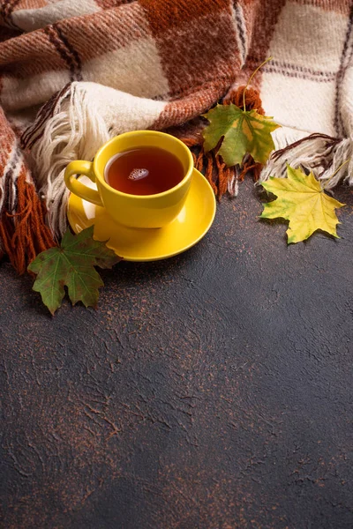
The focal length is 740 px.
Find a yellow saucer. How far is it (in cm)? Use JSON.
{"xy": [149, 238], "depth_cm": 73.4}
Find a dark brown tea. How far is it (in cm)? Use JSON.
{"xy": [144, 171], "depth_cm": 73.1}
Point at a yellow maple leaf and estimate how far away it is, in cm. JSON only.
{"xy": [301, 205], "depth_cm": 78.8}
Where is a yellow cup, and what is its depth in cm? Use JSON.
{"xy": [125, 201], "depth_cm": 68.8}
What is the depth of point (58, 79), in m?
0.828
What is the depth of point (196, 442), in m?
0.657
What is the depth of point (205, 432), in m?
0.661
